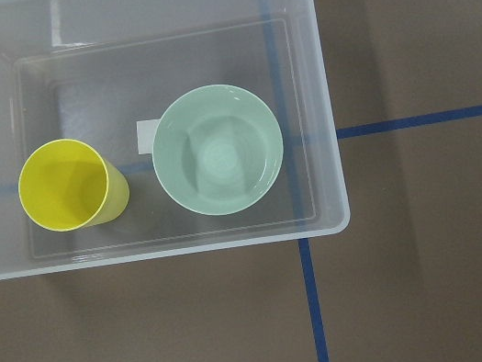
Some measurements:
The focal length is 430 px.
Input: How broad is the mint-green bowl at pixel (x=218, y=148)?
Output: About 12.1 cm, judging by the image.
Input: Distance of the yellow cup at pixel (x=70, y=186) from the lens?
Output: That's 42.0 cm.
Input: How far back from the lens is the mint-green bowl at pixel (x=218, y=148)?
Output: It's 43.1 cm away.
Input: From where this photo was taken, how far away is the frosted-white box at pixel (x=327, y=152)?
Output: Its depth is about 34.4 cm.
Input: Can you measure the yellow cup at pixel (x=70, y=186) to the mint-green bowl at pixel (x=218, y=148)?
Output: I get 15.1 cm.
